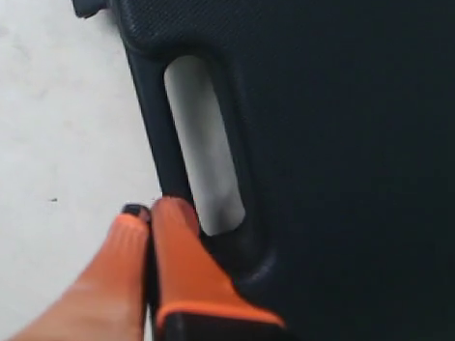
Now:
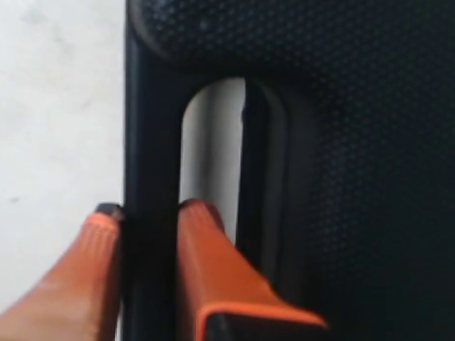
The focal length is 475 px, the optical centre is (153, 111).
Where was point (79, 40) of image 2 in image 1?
[35, 45]
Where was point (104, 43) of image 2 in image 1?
[54, 47]
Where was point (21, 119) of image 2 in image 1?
out of view
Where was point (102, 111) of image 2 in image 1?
[55, 97]
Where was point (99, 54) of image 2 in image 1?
[50, 55]
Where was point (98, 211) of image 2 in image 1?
on the gripper
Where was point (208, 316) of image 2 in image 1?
on the gripper
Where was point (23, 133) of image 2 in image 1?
out of view
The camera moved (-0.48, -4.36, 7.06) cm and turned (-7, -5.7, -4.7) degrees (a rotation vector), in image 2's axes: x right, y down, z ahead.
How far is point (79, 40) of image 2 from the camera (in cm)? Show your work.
In image 1: (35, 45)
Lens distortion: small
Corrected for the turn = (35, 45) rotated by (7, 5.7, 4.7) degrees = (90, -21)
Disparity in y = -21 - 40 = -61 px
Pixels from centre = -21 - 111 = -132 px
Depth = (focal length * move down - pixels from centre * move ahead) / disparity = (475 * (-4.36) - (-132) * 7.06) / (-61) = (-2071 - (-931.92)) / (-61) = -1139.08 / (-61) = 18.7 cm
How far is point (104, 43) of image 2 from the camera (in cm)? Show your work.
In image 1: (54, 47)
Lens distortion: small
Corrected for the turn = (54, 47) rotated by (7, 5.7, 4.7) degrees = (109, -18)
Disparity in y = -18 - 43 = -61 px
Pixels from centre = -18 - 111 = -129 px
Depth = (focal length * move down - pixels from centre * move ahead) / disparity = (475 * (-4.36) - (-129) * 7.06) / (-61) = (-2071 - (-910.74)) / (-61) = -1160.26 / (-61) = 19.0 cm
